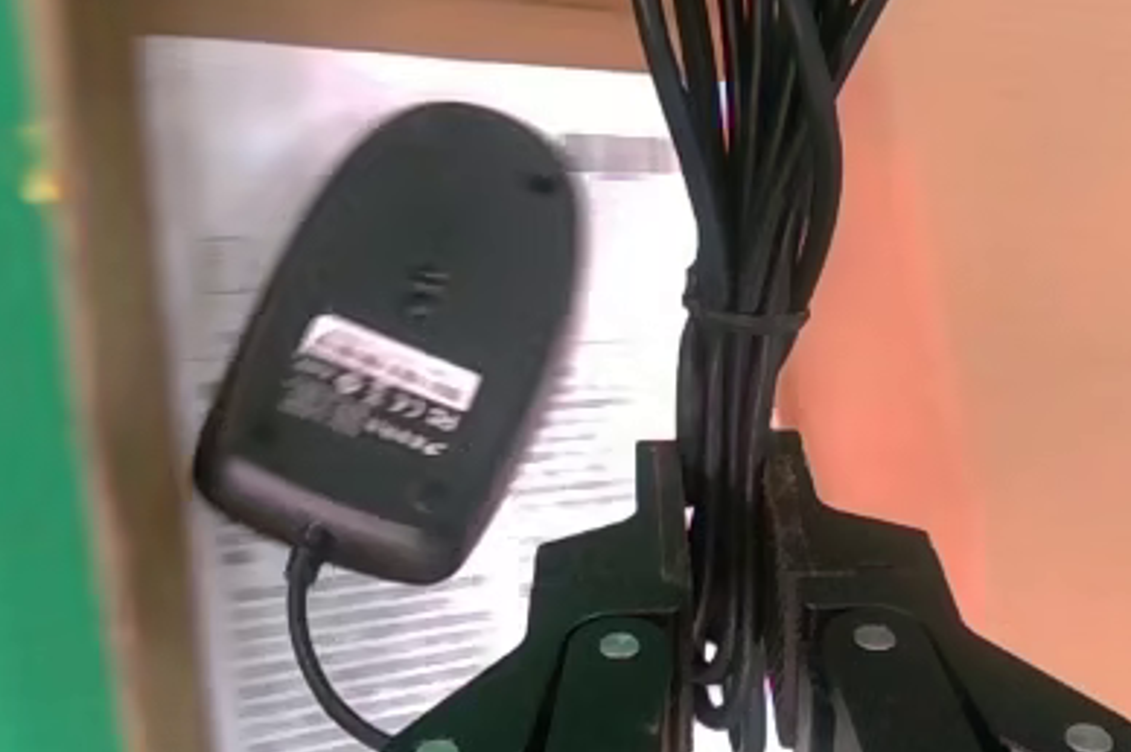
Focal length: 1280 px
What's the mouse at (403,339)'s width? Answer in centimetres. My estimate is 6.0 cm.
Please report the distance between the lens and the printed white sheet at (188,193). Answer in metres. The depth is 0.263 m.
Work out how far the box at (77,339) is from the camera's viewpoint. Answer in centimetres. I'd say 23.5 cm.
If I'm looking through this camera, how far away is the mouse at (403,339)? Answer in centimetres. 25.8 cm.
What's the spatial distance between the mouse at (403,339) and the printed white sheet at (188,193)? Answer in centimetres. Roughly 5.6 cm.
